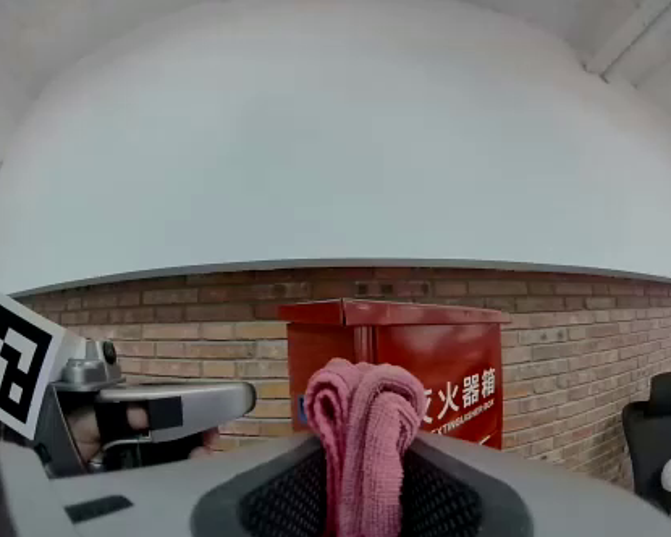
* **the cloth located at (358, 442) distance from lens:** 0.07 m.
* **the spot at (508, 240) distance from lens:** 0.60 m.
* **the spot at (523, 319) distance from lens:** 0.67 m.
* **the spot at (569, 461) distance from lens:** 0.51 m.
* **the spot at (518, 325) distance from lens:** 0.67 m.
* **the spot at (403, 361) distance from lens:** 0.23 m.
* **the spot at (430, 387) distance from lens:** 0.25 m.
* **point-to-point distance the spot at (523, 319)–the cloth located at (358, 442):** 0.87 m.
